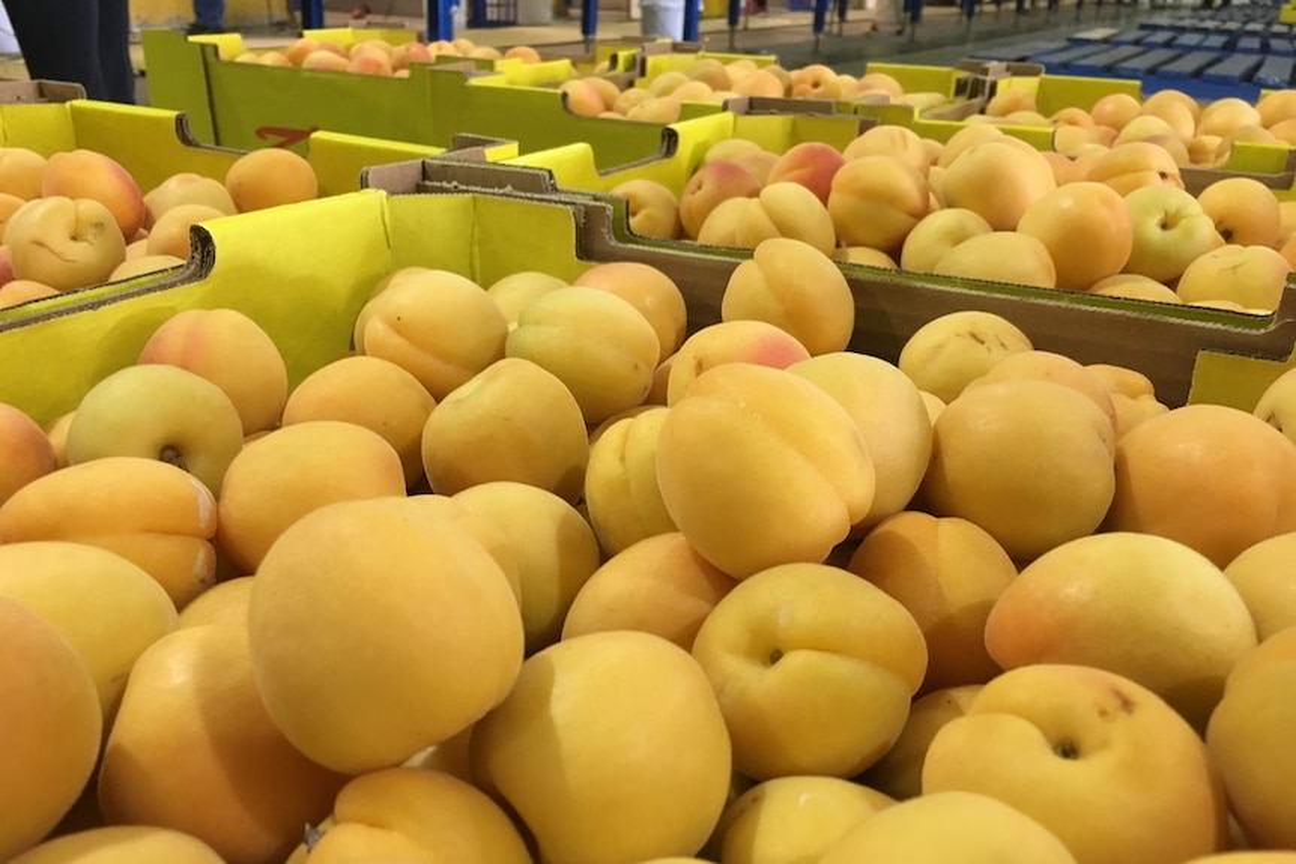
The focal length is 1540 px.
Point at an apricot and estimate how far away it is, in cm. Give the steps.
Location: (381, 631)
Endpoints: (257, 688), (504, 574)
Size in the image = √((504 − 257)² + (688 − 574)²) = 272 px
Physical size ≈ 5.0 cm
Depth = focal length × physical size / size in the image = 1540 × 5.0 / 272 = 28.3 cm
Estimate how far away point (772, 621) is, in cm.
30.3
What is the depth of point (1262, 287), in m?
0.419
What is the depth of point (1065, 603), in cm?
30.2
